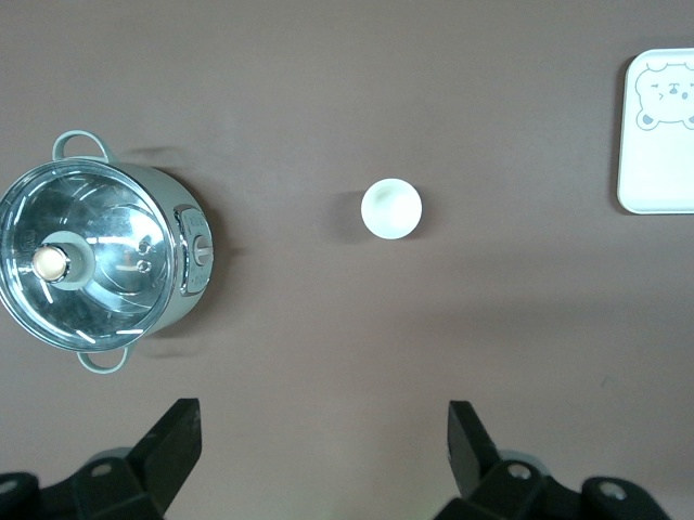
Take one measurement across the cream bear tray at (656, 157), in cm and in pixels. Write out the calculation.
Real size: about 22.0 cm
Opposite edges: (656, 50), (656, 212)
Size in the image = 212 - 50 = 162 px
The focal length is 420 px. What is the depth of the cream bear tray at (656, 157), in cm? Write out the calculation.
Depth = focal length * real size / size in the image = 420 * 22.0 / 162 = 57.0 cm
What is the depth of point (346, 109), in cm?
60.6
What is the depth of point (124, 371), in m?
0.68
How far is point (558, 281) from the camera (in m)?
0.62
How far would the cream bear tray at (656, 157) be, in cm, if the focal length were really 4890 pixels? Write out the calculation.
Depth = focal length * real size / size in the image = 4890 * 22.0 / 162 = 664.1 cm
